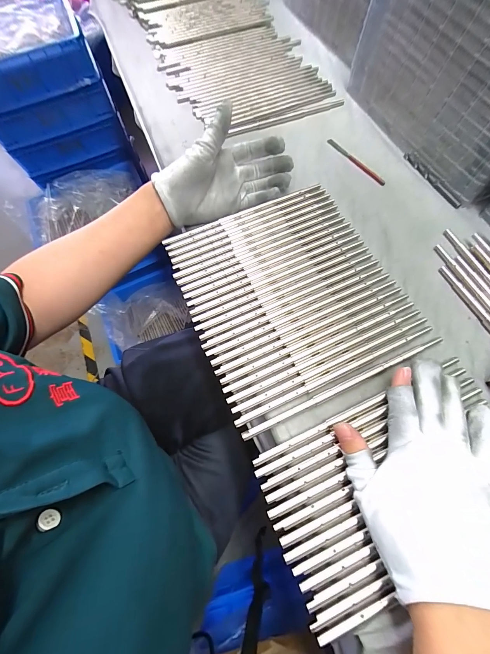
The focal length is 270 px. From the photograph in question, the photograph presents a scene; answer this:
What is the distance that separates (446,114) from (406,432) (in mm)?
355

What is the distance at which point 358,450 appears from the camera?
0.705ft

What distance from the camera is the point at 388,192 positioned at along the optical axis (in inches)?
13.88

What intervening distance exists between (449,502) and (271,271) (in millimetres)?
243

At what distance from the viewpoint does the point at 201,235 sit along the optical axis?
0.325 metres

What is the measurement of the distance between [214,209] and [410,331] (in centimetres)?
25.4

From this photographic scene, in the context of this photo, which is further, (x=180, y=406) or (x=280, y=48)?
(x=280, y=48)

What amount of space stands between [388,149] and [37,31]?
1.098 m

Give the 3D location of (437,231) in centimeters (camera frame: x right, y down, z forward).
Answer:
(22.8, -11.3, 32.3)

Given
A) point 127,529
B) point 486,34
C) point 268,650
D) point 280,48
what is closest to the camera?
point 127,529

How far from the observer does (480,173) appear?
304 millimetres

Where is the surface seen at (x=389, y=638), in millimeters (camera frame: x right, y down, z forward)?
(100, 215, 188)

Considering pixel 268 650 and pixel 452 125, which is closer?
pixel 452 125

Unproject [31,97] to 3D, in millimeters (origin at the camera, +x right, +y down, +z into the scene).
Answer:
(-661, -708, 843)

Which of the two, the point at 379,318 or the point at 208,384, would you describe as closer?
the point at 379,318

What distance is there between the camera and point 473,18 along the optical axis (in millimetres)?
260

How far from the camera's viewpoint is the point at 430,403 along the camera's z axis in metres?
0.226

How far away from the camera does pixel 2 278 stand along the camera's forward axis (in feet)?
0.876

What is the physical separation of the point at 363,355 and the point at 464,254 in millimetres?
177

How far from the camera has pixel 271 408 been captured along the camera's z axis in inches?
9.77

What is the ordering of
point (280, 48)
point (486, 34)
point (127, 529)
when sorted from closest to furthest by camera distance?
point (127, 529)
point (486, 34)
point (280, 48)

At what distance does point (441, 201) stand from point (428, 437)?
0.292 meters

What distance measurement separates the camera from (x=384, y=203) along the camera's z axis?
34.6cm
